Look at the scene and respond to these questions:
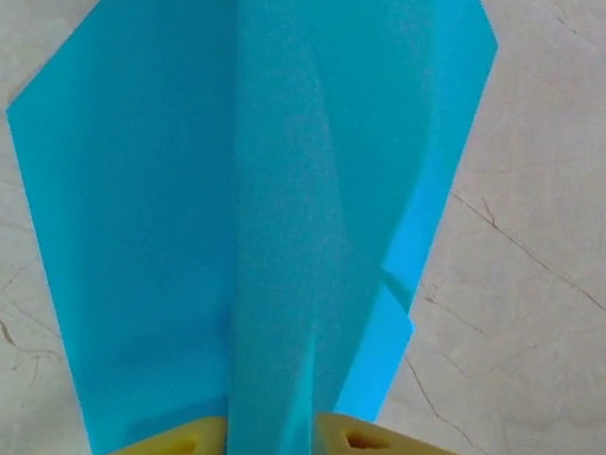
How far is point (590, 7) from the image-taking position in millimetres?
193

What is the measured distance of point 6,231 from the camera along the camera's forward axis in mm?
105

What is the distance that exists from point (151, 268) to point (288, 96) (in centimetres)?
5.2

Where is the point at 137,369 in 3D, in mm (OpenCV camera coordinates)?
(-31, 26, 103)

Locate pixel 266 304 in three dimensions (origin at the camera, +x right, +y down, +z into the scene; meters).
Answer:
(-0.007, 0.016, 0.115)

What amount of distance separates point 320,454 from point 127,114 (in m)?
0.079

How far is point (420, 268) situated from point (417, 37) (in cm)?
6.3

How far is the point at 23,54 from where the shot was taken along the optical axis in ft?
0.384

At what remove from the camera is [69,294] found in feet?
0.342

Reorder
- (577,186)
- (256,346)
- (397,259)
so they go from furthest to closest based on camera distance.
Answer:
(577,186) > (397,259) > (256,346)

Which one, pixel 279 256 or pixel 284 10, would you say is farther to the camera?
pixel 284 10

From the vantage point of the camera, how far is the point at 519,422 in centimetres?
13.4

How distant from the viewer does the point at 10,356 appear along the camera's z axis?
3.89 inches

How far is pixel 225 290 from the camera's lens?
11.3 centimetres

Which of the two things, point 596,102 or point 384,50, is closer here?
point 384,50

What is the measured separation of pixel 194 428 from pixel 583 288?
0.115 m

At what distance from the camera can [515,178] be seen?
0.157m

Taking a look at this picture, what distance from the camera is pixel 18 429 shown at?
0.096 meters

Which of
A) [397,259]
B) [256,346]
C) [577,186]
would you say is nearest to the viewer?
[256,346]

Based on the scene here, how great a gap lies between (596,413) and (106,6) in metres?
0.151

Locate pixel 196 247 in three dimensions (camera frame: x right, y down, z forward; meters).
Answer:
(-0.022, 0.004, 0.114)

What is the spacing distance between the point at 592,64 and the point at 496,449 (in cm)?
12.4

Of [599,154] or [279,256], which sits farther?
[599,154]
